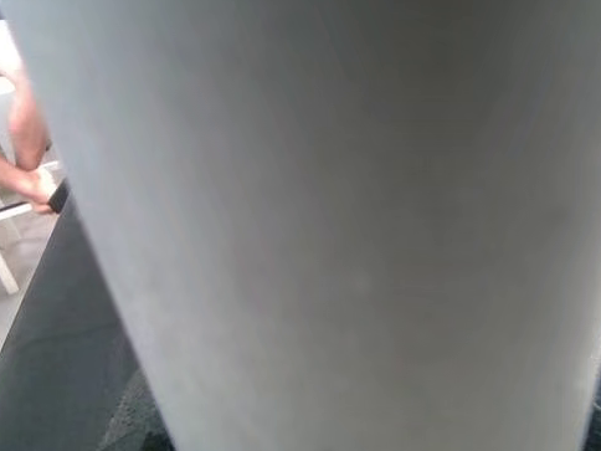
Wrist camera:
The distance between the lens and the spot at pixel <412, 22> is 0.038 metres.
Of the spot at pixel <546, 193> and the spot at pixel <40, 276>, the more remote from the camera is the spot at pixel <40, 276>.
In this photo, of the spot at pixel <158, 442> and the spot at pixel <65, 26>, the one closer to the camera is the spot at pixel <65, 26>.
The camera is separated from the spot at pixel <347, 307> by 0.049 metres.
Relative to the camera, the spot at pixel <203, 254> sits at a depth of 0.050 metres.
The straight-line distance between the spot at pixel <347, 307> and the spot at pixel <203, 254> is 0.015 metres.
